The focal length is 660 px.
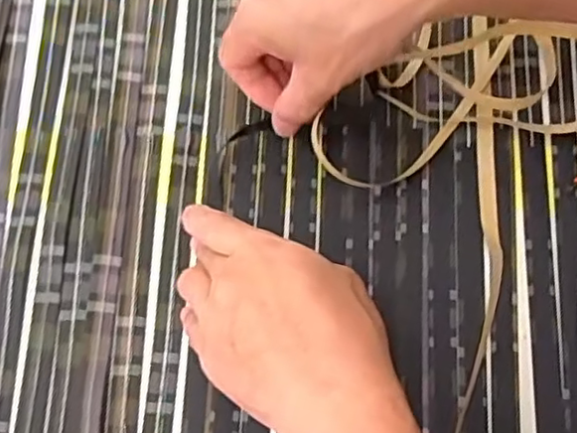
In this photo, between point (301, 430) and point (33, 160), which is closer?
point (301, 430)

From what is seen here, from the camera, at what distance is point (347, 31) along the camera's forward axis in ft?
1.059

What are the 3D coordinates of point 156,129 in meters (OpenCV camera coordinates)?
(-0.077, -0.050, 0.419)

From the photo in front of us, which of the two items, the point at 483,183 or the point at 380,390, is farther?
the point at 483,183

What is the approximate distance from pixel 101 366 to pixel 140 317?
34mm

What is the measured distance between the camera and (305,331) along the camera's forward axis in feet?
0.885

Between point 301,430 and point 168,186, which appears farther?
point 168,186

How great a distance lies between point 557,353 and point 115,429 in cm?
24.8

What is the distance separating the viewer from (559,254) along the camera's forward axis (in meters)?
0.357

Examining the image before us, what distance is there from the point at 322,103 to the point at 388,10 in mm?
64

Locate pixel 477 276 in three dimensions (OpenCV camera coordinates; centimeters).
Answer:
(10.9, 3.5, 36.4)

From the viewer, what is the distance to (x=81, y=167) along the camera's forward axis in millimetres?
418

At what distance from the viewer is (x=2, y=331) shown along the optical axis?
39.0cm

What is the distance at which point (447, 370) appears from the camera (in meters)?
0.349

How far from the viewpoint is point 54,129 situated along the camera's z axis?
42.8 centimetres

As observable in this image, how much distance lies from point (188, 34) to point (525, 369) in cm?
29.0

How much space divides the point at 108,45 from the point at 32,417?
0.228 meters

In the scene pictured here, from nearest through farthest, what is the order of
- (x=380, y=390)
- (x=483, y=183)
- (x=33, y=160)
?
(x=380, y=390) < (x=483, y=183) < (x=33, y=160)

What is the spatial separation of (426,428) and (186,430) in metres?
0.131

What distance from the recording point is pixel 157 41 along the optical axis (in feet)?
1.439

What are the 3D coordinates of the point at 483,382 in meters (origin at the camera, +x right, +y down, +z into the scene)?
(0.108, 0.092, 0.344)

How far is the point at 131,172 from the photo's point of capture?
0.412 meters

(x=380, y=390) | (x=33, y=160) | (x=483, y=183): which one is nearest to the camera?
(x=380, y=390)
